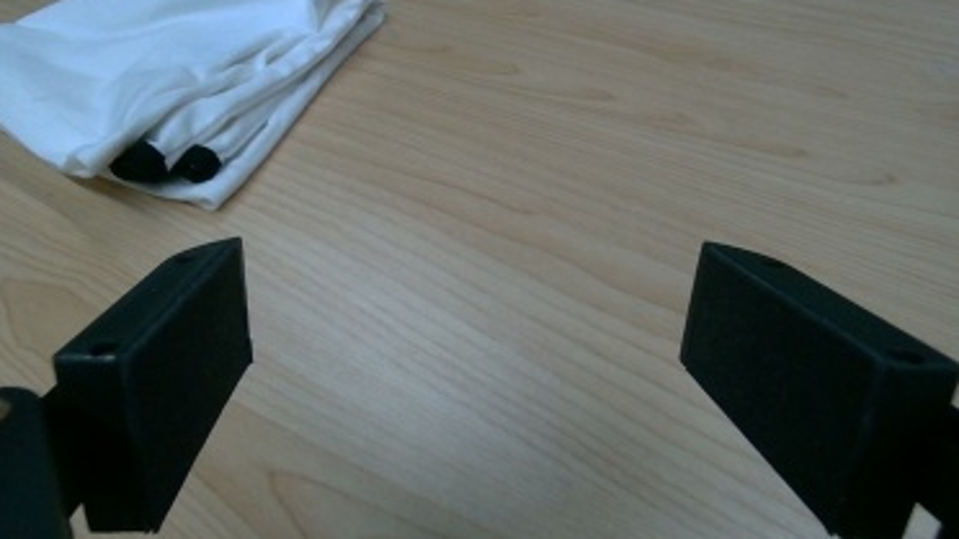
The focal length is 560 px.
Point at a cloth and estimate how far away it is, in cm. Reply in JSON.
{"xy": [163, 55], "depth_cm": 27.2}
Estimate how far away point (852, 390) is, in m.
0.07
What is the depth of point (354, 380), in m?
0.17
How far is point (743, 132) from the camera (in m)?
0.25
